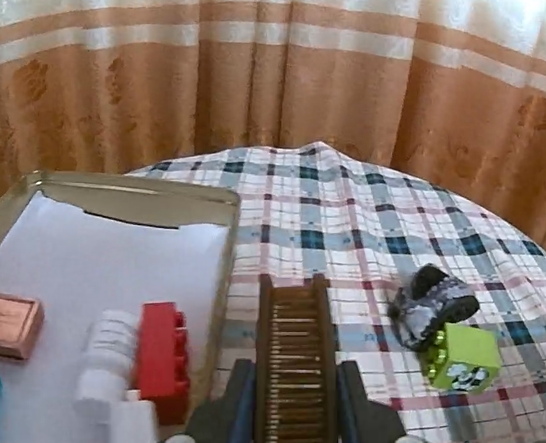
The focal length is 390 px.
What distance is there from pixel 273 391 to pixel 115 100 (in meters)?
0.589

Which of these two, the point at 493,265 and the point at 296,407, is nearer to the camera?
the point at 296,407

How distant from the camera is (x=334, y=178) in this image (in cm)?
41.8

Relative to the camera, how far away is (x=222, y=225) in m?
0.318

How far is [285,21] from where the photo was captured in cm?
52.1

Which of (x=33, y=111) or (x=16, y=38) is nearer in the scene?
(x=16, y=38)

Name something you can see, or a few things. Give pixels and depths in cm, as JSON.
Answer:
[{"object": "red brick", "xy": [167, 359], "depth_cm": 18.2}, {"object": "green block", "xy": [467, 365], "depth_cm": 20.3}, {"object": "plaid cloth", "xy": [371, 234], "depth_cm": 35.0}, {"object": "brown comb", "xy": [298, 413], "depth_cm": 9.7}, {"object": "white bottle", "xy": [110, 368], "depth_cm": 17.1}, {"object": "gold tin", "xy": [226, 279], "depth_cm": 22.5}]

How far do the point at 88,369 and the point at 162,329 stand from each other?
0.151 ft

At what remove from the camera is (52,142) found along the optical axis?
657mm

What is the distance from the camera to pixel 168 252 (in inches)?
11.65

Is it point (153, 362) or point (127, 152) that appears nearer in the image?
point (153, 362)

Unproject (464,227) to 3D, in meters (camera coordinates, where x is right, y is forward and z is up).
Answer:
(0.193, 0.363, -0.002)

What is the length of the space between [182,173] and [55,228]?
15.0 cm

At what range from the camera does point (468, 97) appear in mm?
627

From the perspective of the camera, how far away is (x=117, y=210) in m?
0.319

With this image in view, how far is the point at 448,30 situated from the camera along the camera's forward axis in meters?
0.512

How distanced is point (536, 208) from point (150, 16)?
81.1cm

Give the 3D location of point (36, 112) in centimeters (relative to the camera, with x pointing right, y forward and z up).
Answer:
(-43.2, 60.2, 21.3)
